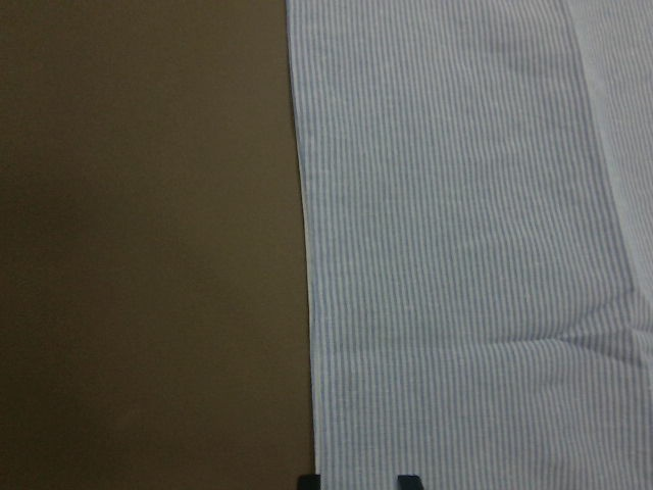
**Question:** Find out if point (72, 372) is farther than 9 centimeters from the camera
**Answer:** yes

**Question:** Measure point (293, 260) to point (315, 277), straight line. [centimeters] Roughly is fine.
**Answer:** 1 centimeter

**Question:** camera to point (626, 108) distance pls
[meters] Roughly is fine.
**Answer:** 0.22 meters

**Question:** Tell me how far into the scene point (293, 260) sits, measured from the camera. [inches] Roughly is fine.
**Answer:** 7 inches

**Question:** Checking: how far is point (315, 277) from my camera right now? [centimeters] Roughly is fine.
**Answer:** 18 centimeters

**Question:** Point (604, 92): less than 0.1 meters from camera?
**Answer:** no

